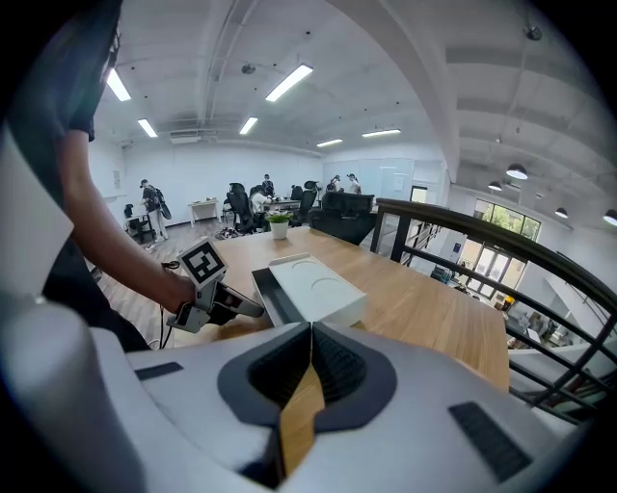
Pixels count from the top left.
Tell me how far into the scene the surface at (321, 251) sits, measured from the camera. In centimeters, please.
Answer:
68.7
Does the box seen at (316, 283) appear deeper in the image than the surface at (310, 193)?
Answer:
no
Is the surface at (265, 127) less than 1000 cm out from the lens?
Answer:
yes
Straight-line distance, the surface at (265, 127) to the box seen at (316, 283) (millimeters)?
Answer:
6417
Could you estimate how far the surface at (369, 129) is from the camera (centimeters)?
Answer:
392.6
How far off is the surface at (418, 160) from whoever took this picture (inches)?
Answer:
136.5
